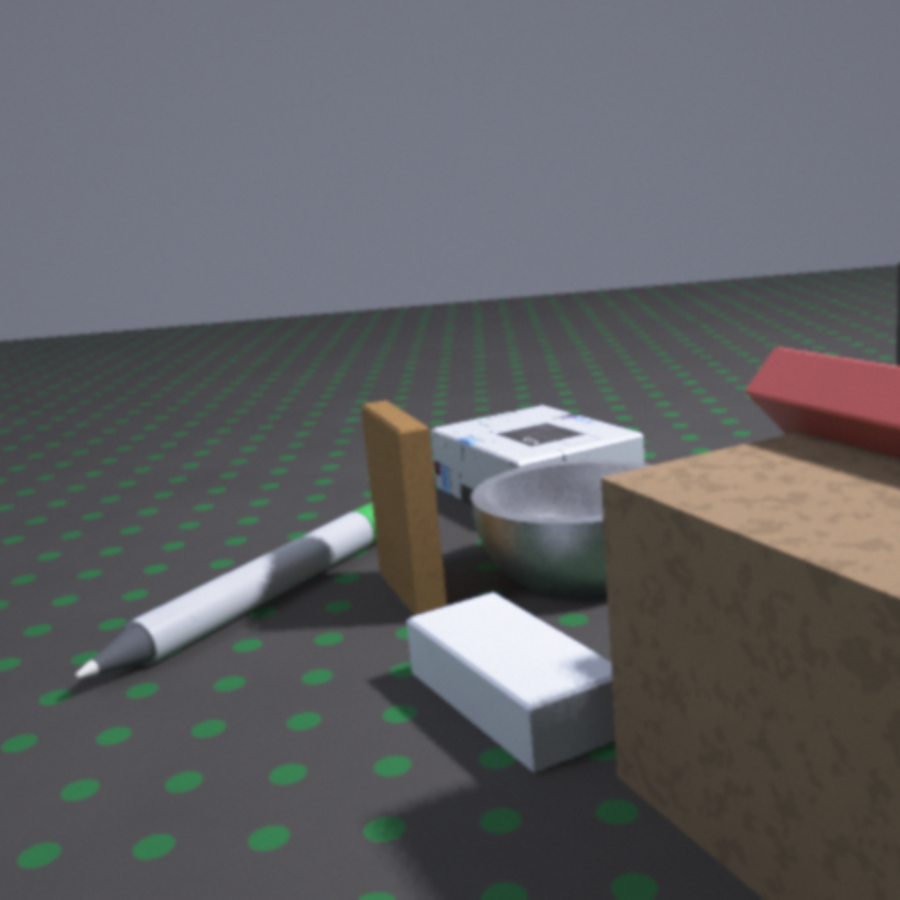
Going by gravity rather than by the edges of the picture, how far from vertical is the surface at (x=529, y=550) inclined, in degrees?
9°.

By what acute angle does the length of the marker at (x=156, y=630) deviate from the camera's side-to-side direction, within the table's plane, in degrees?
56°.

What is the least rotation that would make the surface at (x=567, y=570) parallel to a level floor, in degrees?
66°.

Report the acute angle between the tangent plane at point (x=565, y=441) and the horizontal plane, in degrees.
1°.

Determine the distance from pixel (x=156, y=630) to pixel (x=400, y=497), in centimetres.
7.0cm.

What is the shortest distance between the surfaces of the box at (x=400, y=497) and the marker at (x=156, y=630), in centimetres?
1.5cm.

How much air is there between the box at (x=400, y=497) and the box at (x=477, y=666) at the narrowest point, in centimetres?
2.5cm.

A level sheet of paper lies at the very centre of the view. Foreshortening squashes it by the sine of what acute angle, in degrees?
15°.

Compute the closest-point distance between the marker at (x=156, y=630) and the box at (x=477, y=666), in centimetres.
6.2cm.

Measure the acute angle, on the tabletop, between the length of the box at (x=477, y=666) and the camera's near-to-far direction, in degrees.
27°.

